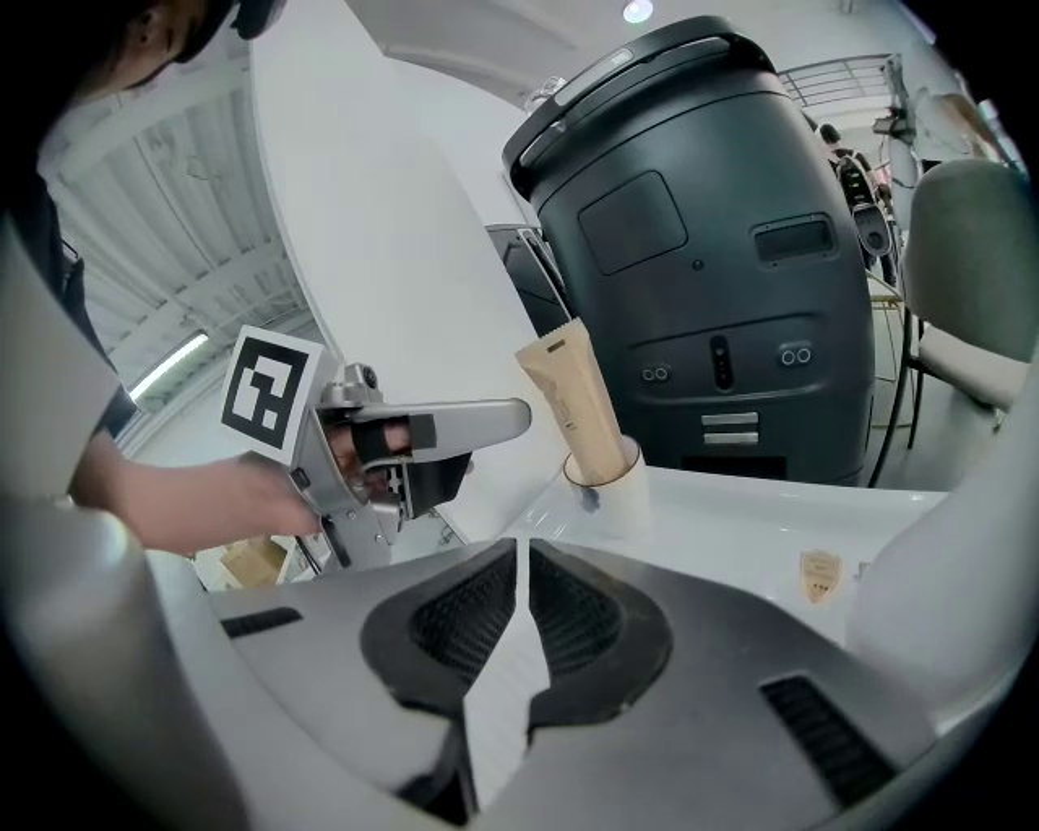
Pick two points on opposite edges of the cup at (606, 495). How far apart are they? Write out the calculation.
Physical span ~ 6.8 cm
Endpoints: (579, 505), (647, 482)
Span in the image = sqrt((647 - 579)**2 + (505 - 482)**2) = 72 px
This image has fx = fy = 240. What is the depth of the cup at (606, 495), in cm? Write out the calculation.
Distance = focal length * physical span / span in the image = 240 * 6.8 / 72 = 22.7 cm
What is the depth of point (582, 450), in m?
0.188
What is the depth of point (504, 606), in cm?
9.4
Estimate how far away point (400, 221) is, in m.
0.225
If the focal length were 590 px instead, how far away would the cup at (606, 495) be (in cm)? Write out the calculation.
Distance = focal length * physical span / span in the image = 590 * 6.8 / 72 = 55.7 cm
